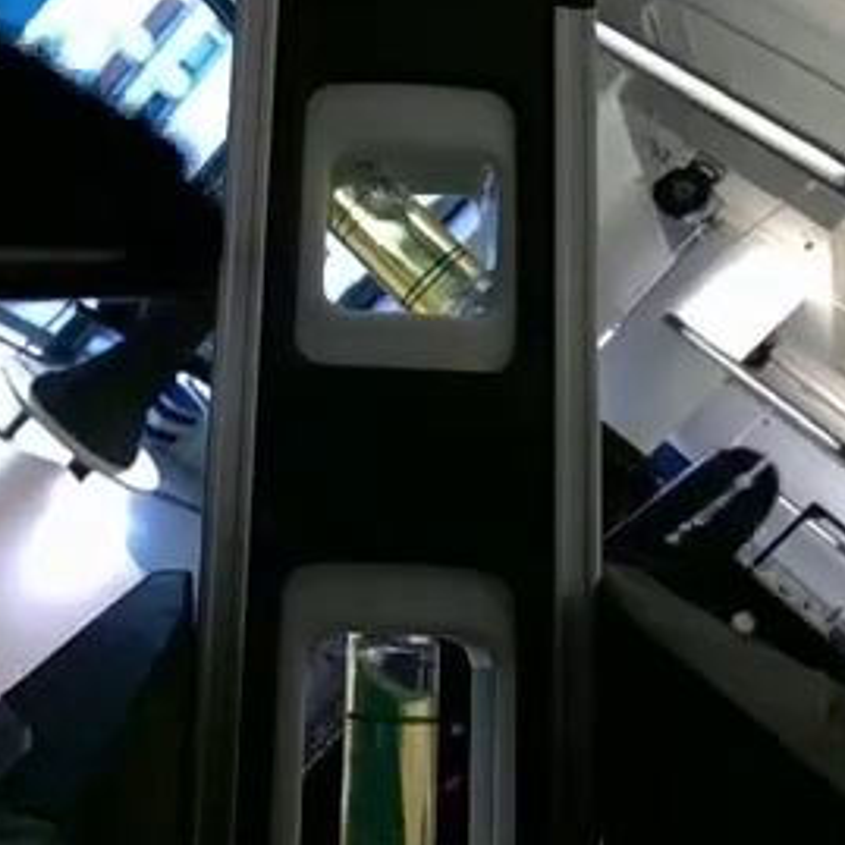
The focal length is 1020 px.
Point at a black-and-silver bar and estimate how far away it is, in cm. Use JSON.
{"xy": [413, 10], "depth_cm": 10.9}
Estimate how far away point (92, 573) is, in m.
1.290
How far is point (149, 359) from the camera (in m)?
1.977
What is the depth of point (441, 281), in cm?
11.2
